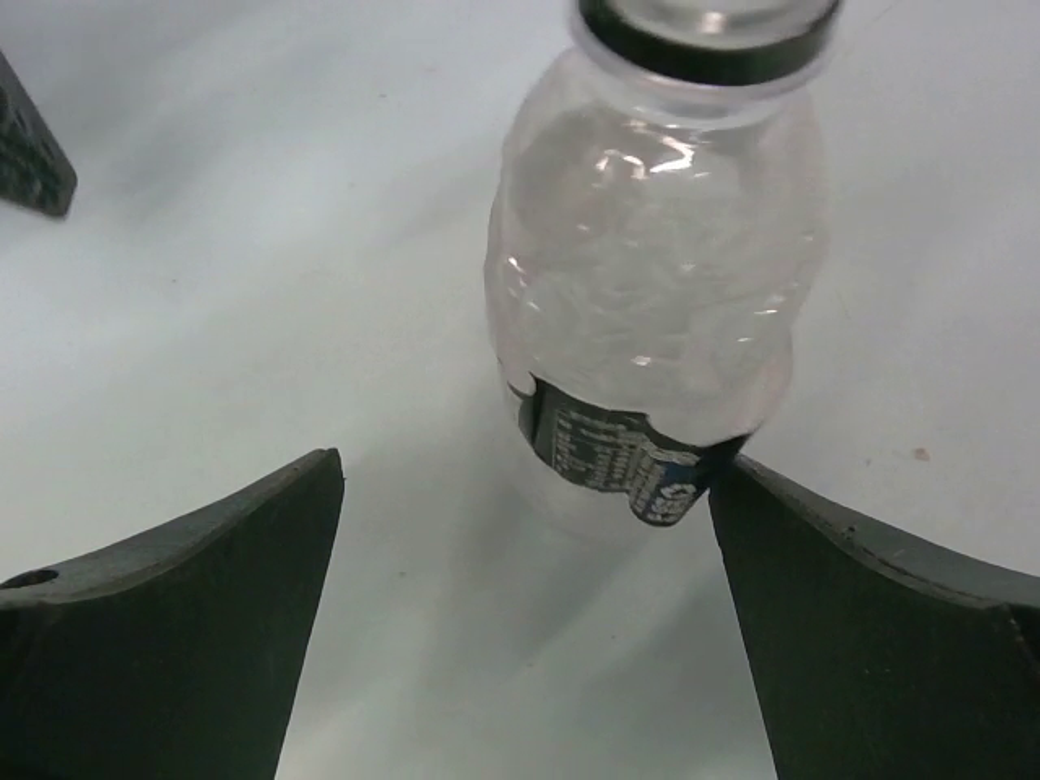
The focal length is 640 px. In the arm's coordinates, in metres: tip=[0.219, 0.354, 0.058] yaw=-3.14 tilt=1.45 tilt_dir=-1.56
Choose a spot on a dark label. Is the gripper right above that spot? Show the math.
Dark label: at (608, 450)
Spot straight below the gripper: (531, 531)
Gap right in the picture ≈ 0.017 m
Gap up in the picture ≈ -0.014 m (measured in the arm's xy plane; from this camera angle, the point appears above the landing spot)
Picture right, in the arm's axes = (cos(yaw), sin(yaw)) = (cos(-3.14), sin(-3.14)) = (-1.000, -0.002)
Picture up, in the arm's axes = (-sin(yaw), cos(yaw)) = (0.002, -1.000)
Move = gap right × picture right + gap up × picture up = 0.017 × (-1.000, -0.002) + (-0.014) × (0.002, -1.000) = (-0.017, 0.014) m
Goal = tip + move = (0.219, 0.354) + (-0.017, 0.014) = (0.202, 0.368) m
Length of the move = √((-0.017)² + 0.014²) = 0.022 m
Lined up (within 0.02 m)? 0.022 ≥ 0.02, so no
